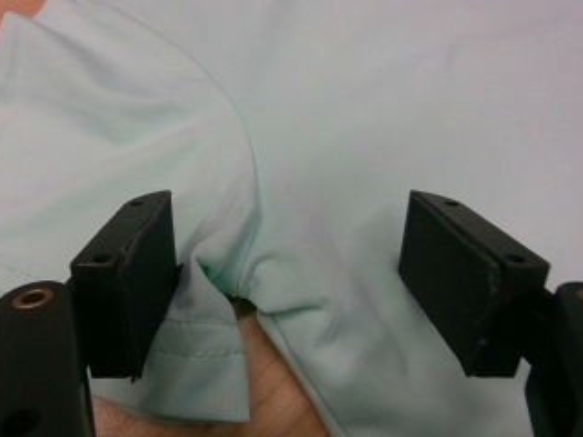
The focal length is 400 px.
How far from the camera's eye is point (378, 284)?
97 millimetres

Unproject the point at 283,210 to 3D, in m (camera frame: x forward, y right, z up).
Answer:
(0.103, -0.002, 0.002)

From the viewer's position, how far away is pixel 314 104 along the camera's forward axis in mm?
131

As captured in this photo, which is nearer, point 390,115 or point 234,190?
point 234,190

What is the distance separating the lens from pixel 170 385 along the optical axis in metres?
0.080

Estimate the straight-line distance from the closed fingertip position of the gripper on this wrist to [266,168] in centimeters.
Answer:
1.0

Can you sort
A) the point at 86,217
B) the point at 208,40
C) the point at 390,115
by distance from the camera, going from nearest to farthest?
the point at 86,217
the point at 390,115
the point at 208,40

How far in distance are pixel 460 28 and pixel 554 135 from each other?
56 mm

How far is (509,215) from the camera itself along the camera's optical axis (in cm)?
10.7

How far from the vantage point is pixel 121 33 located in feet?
0.474

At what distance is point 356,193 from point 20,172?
0.091m

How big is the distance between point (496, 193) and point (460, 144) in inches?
0.76

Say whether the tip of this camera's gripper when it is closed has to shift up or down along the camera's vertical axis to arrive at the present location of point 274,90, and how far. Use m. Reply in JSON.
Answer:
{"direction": "up", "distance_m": 0.040}

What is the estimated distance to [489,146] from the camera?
13.0 centimetres

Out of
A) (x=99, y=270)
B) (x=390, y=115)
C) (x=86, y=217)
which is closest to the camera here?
(x=99, y=270)

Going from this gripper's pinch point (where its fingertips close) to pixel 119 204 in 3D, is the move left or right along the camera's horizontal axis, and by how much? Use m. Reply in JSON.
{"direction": "left", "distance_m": 0.040}

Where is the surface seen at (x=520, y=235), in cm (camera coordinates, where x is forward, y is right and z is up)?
(10.4, 5.7, -0.4)

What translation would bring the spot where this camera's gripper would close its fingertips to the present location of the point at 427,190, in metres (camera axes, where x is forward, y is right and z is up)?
(0.003, 0.041, 0.003)

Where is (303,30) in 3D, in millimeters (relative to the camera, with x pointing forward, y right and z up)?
(151, 4, 72)

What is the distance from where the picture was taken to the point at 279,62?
0.143m

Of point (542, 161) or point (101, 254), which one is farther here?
point (542, 161)

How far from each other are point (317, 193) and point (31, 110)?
0.100 m

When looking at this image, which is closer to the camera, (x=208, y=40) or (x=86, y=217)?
(x=86, y=217)

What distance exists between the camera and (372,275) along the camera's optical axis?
3.84 inches

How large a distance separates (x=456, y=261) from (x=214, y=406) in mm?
56

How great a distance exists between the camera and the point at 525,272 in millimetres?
68

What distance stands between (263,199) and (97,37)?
99mm
